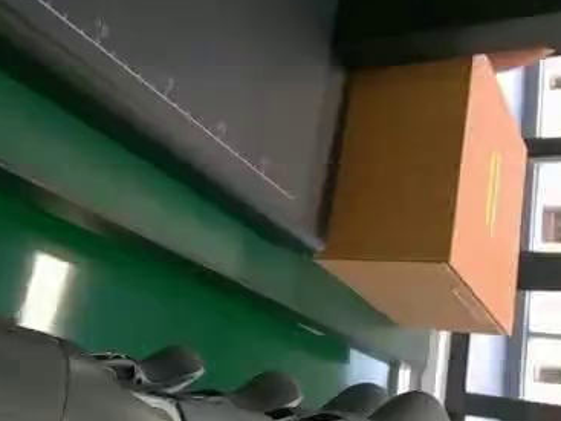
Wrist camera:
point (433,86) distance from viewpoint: 525 mm
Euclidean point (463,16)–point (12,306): 350 mm
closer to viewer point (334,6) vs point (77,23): point (77,23)
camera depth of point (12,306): 329 mm
